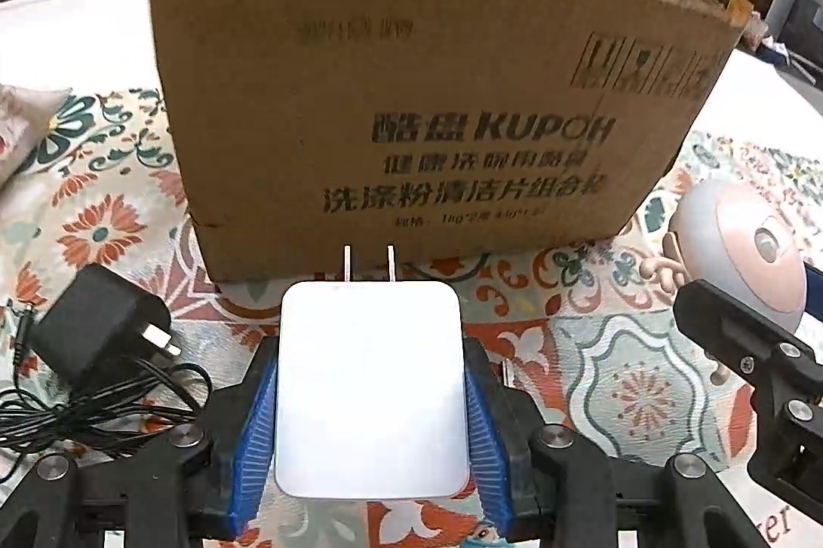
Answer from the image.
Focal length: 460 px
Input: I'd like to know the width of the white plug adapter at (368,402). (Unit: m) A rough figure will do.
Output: 0.04
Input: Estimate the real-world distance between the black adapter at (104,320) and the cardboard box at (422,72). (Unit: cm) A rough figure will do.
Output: 15
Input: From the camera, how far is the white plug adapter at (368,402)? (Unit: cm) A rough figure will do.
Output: 10
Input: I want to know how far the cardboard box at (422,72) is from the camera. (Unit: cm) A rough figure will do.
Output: 14
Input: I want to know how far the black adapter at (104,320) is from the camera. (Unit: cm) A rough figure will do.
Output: 16
